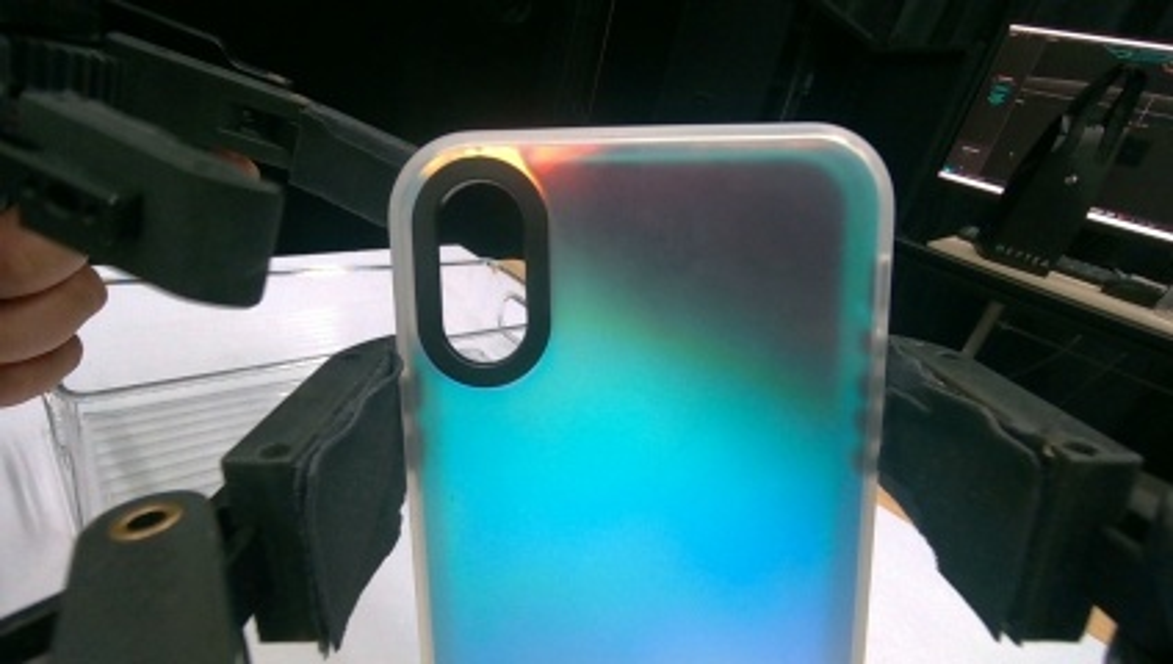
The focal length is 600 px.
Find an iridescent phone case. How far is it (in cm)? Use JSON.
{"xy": [640, 480], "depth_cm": 8.2}
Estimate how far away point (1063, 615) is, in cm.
6.1
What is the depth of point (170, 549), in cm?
5.0
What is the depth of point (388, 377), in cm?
7.7
